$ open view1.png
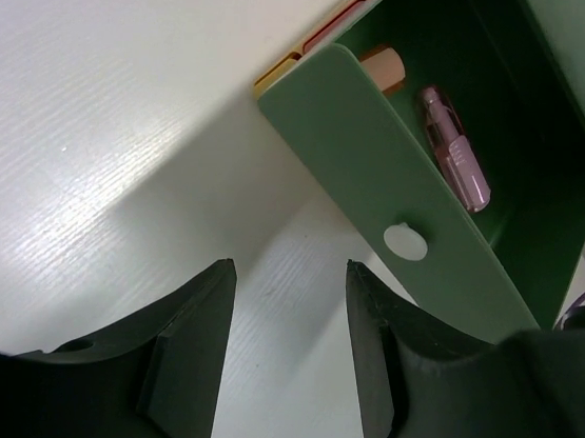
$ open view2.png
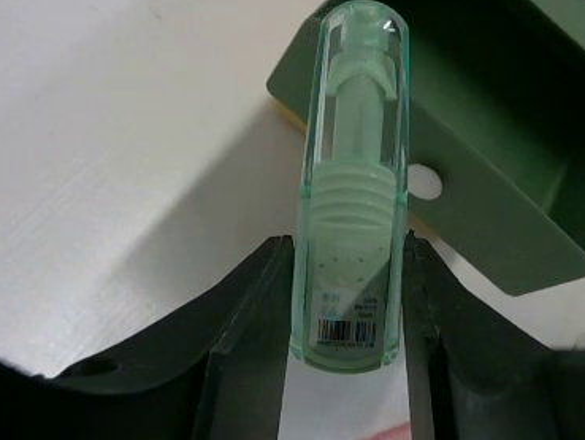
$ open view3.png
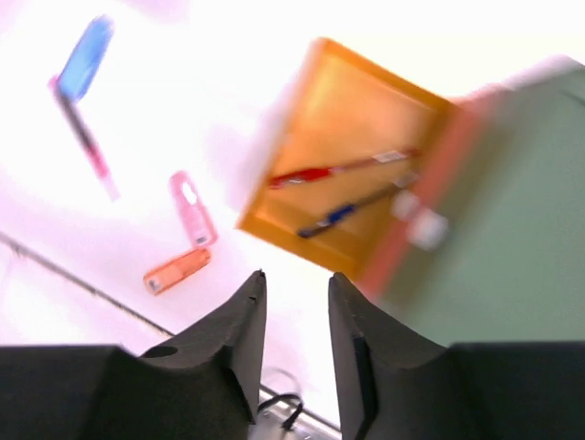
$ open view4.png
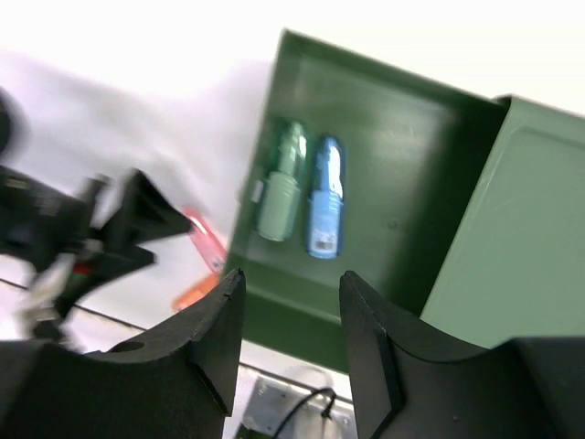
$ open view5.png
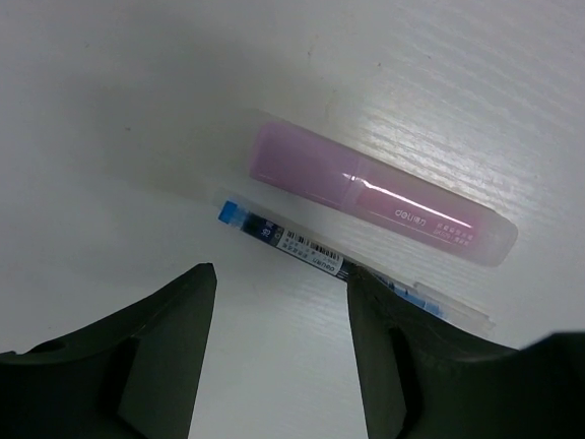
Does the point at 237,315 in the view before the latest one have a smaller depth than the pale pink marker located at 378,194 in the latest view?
yes
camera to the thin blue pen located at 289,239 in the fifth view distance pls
about 17.7 centimeters
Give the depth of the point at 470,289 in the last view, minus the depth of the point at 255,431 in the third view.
-23.9 centimeters
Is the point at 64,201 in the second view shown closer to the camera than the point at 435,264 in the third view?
no
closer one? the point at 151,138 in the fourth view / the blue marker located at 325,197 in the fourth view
the blue marker located at 325,197 in the fourth view
